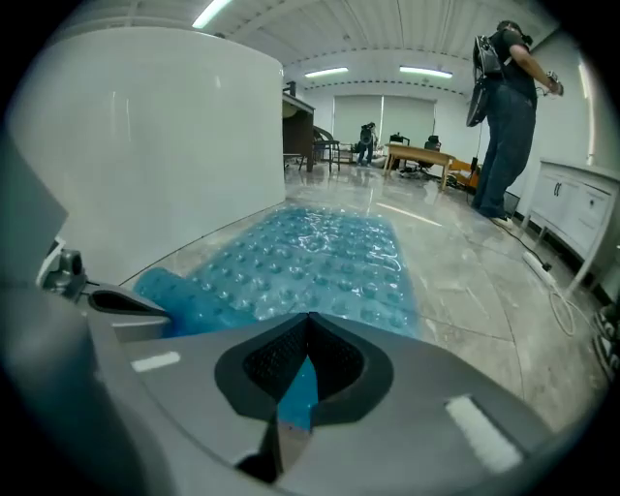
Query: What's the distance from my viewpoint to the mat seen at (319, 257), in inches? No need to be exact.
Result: 12 in.
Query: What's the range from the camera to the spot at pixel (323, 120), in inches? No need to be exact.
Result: 169 in.
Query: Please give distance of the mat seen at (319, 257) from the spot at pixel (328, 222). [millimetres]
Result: 175 mm.
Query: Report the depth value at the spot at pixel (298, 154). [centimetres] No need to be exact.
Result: 158 cm.
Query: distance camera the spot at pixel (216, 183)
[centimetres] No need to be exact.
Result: 36 cm.
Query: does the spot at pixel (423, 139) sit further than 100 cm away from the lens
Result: Yes.
